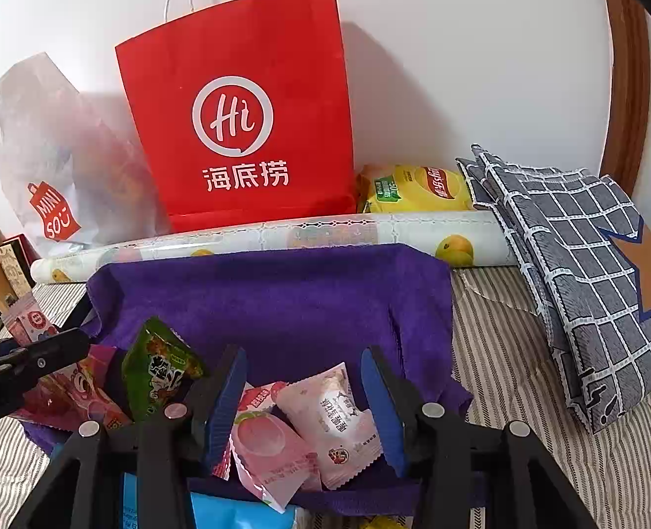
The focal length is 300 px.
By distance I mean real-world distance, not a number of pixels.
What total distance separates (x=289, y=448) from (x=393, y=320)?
13.5cm

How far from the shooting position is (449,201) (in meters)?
0.337

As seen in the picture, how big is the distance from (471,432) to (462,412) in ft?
0.306

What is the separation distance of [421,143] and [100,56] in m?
0.488

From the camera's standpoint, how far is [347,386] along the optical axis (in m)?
0.182

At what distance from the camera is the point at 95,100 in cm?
31.3

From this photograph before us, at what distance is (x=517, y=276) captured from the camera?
0.913 feet

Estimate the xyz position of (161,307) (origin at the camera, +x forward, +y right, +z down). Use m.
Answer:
(0.273, -0.166, 0.043)

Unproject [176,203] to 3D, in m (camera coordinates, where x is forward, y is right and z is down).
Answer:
(0.327, -0.176, -0.075)

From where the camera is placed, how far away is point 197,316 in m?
0.261

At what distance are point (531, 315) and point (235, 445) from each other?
0.268m

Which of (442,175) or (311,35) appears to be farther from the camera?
(442,175)

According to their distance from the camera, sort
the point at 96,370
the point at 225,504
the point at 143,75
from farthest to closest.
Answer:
the point at 143,75 > the point at 96,370 > the point at 225,504

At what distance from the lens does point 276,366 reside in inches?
8.48

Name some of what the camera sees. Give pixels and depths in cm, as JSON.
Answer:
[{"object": "long printed paper roll", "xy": [309, 236], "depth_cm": 28.0}, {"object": "purple terry towel", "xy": [289, 298], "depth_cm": 27.0}]

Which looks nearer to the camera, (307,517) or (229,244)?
(307,517)

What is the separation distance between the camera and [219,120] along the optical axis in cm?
26.1

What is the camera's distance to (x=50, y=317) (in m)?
0.275
